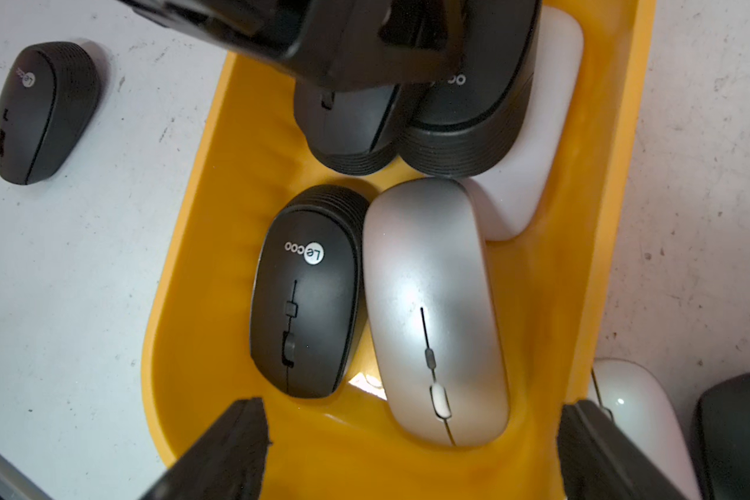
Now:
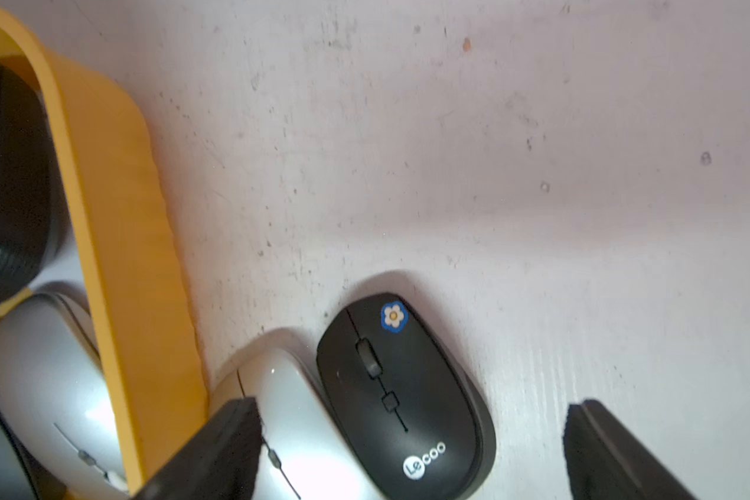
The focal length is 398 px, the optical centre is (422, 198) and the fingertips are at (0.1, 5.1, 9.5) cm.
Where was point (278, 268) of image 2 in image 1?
[662, 283]
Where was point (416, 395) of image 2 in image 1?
out of view
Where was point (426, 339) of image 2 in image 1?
out of view
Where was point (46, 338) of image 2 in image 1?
[447, 222]
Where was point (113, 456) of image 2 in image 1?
[457, 372]
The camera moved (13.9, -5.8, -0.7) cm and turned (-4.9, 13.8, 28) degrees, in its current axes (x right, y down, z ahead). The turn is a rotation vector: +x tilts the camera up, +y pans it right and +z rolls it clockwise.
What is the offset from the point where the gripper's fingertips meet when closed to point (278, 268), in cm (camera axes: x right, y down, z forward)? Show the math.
Match in image 1: (662, 283)
Lens distortion: small
Without the rotation = (662, 283) rotated by (4.9, -13.8, -28) degrees = (551, 155)
Disparity in x = 551 - 278 = 273 px
Pixels from centre = 551 - 422 = 129 px
Depth = (focal length * move right - pixels from centre * move ahead) / disparity = (398 * 13.9 - 129 * (-0.7)) / 273 = (5532.2 - (-90.3)) / 273 = 5622.5 / 273 = 20.6 cm
Right of the camera ~ -7.5 cm
Down from the camera ~ 3.4 cm
From the fingertips = (right, down, depth) - fingertips = (-7.5, 3.4, 20.6) - (0.1, 5.1, 9.5) = (-7.6, -1.7, 11.1) cm
Would closing now pinch that exact spot? no
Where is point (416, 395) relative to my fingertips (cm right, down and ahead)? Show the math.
Match in image 1: out of view, so can't triangulate
Depth ~ 17.5 cm
Right of the camera ~ -0.3 cm
Down from the camera ~ 8.1 cm
From the fingertips = (right, down, depth) - fingertips = (-0.3, 8.1, 17.5) - (0.1, 5.1, 9.5) = (-0.4, 3.0, 8.0) cm
Would closing now pinch that exact spot? no
